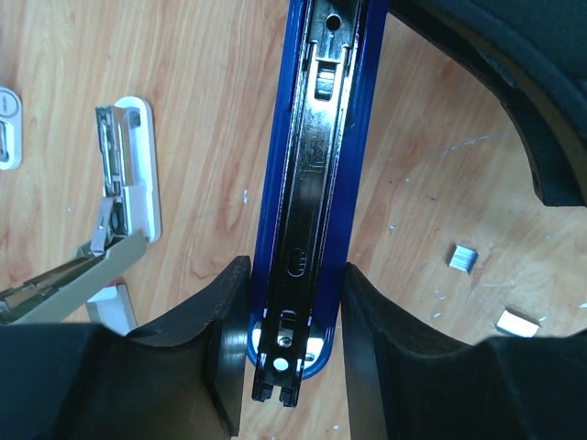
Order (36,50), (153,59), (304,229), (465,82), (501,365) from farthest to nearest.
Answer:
(36,50) > (153,59) > (465,82) > (304,229) > (501,365)

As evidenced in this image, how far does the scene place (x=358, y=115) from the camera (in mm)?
121

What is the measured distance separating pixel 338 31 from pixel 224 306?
89 mm

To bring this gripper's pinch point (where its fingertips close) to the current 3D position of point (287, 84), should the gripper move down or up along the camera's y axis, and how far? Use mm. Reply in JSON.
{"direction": "up", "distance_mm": 64}

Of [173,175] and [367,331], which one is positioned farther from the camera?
[173,175]

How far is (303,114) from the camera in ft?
0.388

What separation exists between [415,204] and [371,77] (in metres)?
0.109

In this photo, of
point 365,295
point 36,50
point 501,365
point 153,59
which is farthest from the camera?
point 36,50

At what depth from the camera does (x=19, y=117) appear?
297 mm

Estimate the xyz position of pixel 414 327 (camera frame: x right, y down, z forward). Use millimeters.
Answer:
(26, 24, 81)

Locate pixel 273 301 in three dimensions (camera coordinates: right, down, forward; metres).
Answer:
(-0.009, 0.027, 0.125)

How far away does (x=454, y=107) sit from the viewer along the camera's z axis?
19.7 centimetres

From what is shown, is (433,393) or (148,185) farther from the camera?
(148,185)

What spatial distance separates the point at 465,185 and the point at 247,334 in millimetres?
149

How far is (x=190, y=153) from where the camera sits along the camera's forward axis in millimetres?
253

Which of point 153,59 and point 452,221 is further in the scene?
point 153,59

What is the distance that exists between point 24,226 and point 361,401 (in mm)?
349

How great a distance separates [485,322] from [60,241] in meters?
0.329

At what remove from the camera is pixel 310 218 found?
124mm

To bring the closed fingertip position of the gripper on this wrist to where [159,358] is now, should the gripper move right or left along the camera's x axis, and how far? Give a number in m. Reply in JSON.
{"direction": "left", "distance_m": 0.018}

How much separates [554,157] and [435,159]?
90 mm

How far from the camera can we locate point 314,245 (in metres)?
0.125

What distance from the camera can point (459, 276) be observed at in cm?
20.8

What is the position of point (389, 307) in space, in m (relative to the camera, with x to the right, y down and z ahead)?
(0.024, 0.022, 0.094)

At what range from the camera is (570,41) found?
6.0 cm

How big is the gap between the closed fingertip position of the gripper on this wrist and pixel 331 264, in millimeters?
25

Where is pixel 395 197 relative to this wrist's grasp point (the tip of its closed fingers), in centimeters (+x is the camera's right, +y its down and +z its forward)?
(5.8, -3.4, 6.4)
